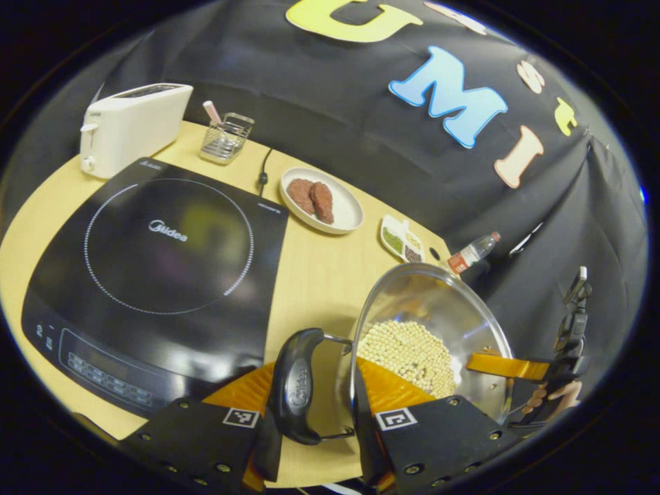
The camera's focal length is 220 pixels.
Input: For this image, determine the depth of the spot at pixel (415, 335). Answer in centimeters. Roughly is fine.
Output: 23 centimetres.
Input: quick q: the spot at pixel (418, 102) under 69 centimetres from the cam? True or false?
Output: True
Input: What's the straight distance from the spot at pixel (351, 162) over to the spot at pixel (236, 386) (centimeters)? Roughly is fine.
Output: The distance is about 55 centimetres.
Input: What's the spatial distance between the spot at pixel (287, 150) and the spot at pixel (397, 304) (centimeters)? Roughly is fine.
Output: ~46 centimetres
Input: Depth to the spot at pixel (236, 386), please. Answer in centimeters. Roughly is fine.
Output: It's 8 centimetres away.
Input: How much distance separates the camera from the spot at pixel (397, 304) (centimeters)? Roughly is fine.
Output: Close to 23 centimetres.
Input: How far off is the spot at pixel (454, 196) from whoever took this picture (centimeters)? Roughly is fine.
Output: Close to 59 centimetres.
